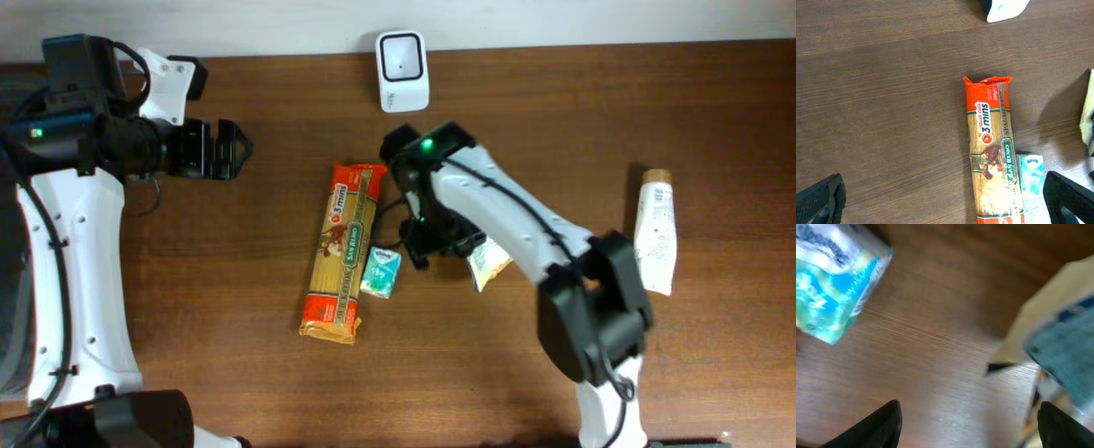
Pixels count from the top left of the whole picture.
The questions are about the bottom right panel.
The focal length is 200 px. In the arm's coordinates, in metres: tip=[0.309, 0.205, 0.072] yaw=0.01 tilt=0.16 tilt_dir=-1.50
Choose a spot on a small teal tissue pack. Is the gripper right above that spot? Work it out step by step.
Small teal tissue pack: pixel (824, 280)
Going straight down, the gripper lands at: (968, 325)
Gap right in the picture ≈ -0.080 m
Gap up in the picture ≈ 0.046 m
Picture right, in the arm's axes = (cos(yaw), sin(yaw)) = (cos(0.01), sin(0.01)) = (1.000, 0.010)
Picture up, in the arm's axes = (-sin(yaw), cos(yaw)) = (-0.010, 1.000)
Move = gap right * picture right + gap up * picture up = -0.080 * (1.000, 0.010) + 0.046 * (-0.010, 1.000) = (-0.080, 0.045) m
New position = tip + move = (0.309, 0.205) + (-0.080, 0.045) = (0.229, 0.250) m
Distance to move = sqrt((-0.080)^2 + 0.045^2) = 0.092 m
Lined up (within 0.02 m)? 0.092 >= 0.02, so no
